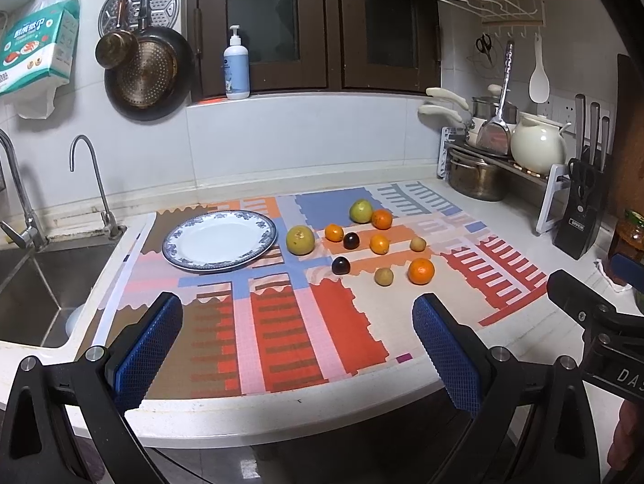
For the large yellow fruit at column 299, row 239, the width is 46mm.
The small orange at column 420, row 272 and the large yellow fruit at column 299, row 239 differ in depth, and the closer of them is the small orange.
